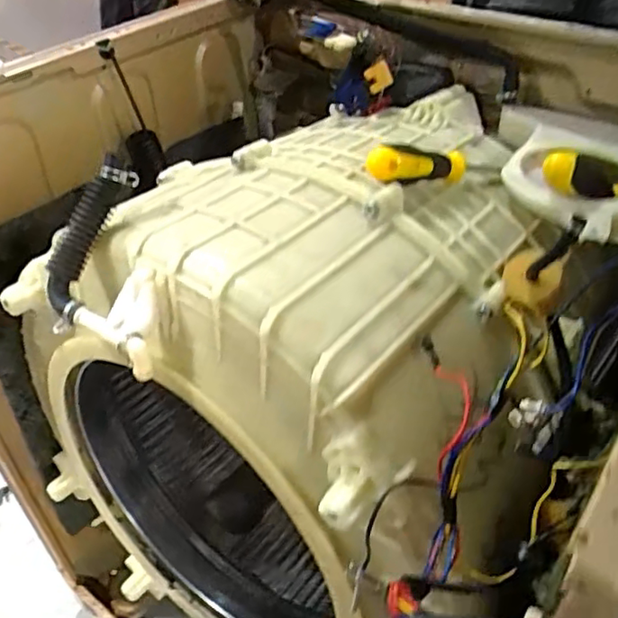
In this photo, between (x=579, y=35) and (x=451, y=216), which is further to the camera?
(x=579, y=35)

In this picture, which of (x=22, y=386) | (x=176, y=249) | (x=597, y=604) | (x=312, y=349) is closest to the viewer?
(x=597, y=604)

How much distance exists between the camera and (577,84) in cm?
63.8

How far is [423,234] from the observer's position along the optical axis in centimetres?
46.5

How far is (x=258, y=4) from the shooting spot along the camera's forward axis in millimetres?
701

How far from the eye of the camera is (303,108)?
830 millimetres

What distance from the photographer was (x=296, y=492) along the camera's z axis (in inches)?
15.97

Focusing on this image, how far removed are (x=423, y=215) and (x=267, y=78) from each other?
1.388 feet

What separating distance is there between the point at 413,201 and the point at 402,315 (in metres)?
0.121

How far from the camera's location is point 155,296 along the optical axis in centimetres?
42.0

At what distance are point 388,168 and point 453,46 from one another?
0.892 ft

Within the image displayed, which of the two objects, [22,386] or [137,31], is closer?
[137,31]

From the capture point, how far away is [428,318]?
41.6cm

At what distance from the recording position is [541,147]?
58.0 cm

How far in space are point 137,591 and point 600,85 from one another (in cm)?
75.0

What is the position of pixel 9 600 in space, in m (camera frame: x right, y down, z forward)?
(-0.482, 0.469, 0.972)

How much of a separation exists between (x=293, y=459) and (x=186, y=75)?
51.7 cm

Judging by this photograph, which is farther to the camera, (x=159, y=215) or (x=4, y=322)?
(x=4, y=322)

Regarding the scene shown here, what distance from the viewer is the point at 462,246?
48.4 centimetres

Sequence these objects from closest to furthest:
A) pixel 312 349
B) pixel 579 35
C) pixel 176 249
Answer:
pixel 312 349, pixel 176 249, pixel 579 35

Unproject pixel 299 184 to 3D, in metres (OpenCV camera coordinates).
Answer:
(-0.008, -0.099, 0.481)

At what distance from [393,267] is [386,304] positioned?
36 mm

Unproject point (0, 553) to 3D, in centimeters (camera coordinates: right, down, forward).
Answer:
(-52.1, 41.3, 102.0)
